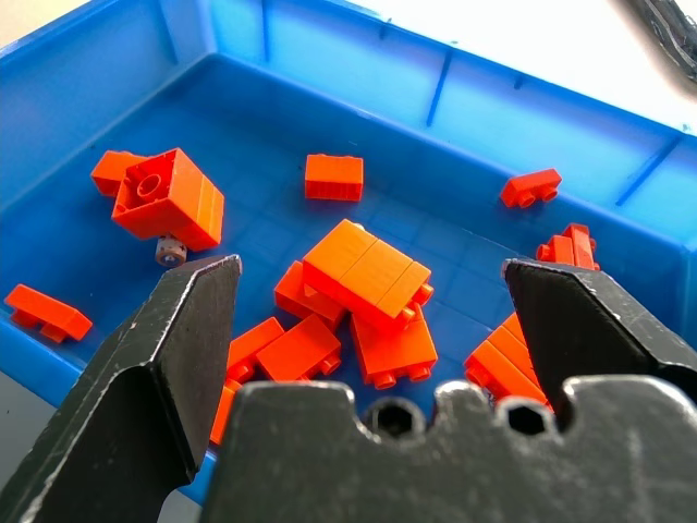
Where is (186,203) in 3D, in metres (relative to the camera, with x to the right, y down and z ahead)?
(-0.068, -0.025, 0.187)

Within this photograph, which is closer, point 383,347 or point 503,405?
point 503,405

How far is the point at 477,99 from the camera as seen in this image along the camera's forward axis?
9.33 inches

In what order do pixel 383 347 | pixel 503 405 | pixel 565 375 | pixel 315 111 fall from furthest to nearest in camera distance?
pixel 315 111 > pixel 383 347 > pixel 565 375 > pixel 503 405

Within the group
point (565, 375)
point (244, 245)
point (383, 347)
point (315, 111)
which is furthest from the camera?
point (315, 111)

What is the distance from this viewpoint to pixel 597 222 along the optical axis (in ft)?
0.796

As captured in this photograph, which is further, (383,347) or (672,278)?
(672,278)

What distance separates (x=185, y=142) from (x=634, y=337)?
0.817ft

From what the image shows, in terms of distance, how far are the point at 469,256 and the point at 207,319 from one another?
177mm

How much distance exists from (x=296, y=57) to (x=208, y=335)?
0.780 feet

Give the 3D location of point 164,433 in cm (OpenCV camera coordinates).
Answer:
(-2.6, 2.5, 6.3)

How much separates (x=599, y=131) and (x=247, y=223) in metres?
0.188

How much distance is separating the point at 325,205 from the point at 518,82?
0.393 ft

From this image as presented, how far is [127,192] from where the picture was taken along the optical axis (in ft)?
0.620

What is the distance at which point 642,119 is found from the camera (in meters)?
0.206

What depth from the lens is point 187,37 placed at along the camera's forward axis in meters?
0.269

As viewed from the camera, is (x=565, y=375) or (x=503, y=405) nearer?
(x=503, y=405)

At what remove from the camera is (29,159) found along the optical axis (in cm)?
21.1

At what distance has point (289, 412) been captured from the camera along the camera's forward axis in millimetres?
50

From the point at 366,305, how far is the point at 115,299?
116mm

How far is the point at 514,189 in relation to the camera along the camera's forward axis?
0.238 metres

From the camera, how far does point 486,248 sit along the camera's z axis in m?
0.231

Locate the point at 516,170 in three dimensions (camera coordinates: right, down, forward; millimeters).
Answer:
(102, -53, 252)
